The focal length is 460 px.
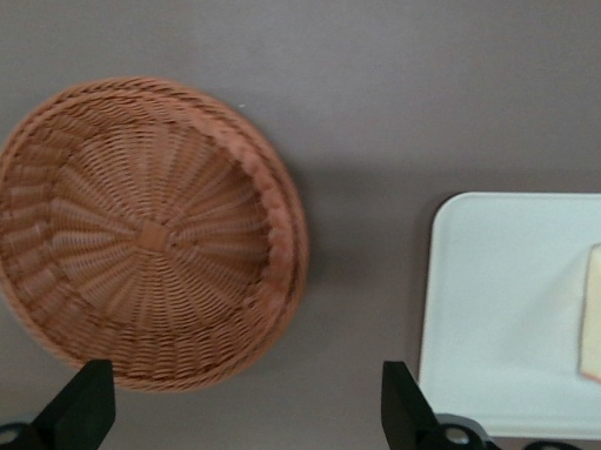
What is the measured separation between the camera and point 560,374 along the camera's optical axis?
484 millimetres

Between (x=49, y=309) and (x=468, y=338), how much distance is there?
1.383 ft

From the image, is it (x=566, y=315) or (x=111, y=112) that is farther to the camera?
(x=566, y=315)

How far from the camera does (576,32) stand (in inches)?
15.71

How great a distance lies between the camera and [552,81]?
410 millimetres

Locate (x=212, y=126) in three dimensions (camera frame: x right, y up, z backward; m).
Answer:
(-0.075, 0.084, -0.385)

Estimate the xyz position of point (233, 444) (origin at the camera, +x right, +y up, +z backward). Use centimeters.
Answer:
(-7.7, -25.1, -51.8)

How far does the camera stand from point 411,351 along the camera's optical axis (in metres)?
0.483

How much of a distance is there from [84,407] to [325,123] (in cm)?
34.1

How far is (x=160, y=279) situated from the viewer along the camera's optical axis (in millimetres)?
450

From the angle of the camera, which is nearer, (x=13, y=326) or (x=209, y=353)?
(x=209, y=353)

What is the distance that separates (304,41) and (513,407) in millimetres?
433

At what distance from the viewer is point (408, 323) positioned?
47.4 cm

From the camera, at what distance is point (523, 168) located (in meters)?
0.430

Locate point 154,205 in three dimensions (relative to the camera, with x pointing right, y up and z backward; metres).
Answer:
(-0.139, 0.019, -0.430)

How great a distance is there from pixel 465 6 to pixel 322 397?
0.410 metres

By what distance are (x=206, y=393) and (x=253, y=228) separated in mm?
203

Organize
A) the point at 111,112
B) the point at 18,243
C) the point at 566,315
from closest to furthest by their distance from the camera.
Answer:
the point at 111,112, the point at 18,243, the point at 566,315

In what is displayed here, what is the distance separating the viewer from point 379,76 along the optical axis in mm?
411

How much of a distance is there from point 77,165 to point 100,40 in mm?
117

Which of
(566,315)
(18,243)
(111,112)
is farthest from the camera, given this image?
(566,315)

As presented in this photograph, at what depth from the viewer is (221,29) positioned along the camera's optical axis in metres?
0.403

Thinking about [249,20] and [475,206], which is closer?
[249,20]
